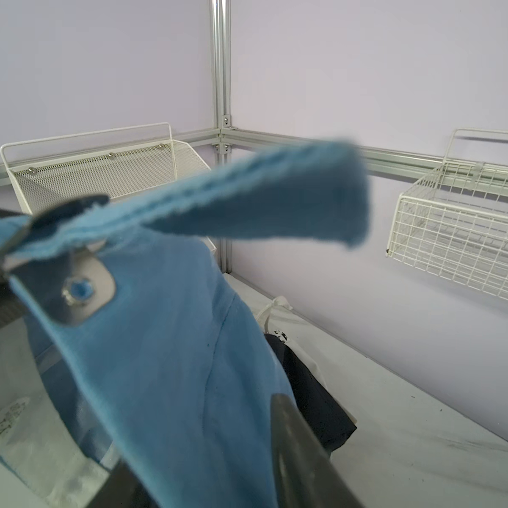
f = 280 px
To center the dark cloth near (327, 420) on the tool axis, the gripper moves 15.6 centimeters to the right and 30.9 centimeters down.
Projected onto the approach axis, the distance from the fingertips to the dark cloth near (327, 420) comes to 20.6 centimeters.
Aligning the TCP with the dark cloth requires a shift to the right.
